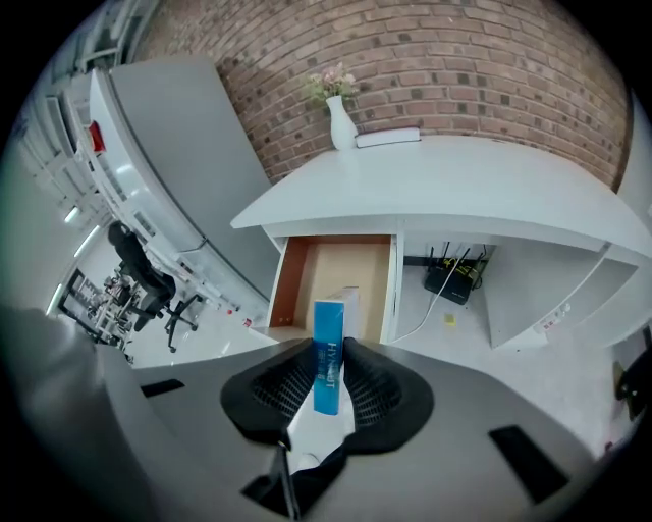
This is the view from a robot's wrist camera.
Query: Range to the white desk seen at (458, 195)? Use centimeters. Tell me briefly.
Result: 17.8 centimeters or so.
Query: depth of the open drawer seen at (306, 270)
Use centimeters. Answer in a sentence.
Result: I'd say 50.2 centimeters.
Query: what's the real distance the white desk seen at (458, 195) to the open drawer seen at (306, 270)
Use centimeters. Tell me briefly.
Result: Estimated: 43.9 centimeters.
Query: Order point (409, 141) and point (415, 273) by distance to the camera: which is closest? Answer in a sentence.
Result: That would be point (409, 141).
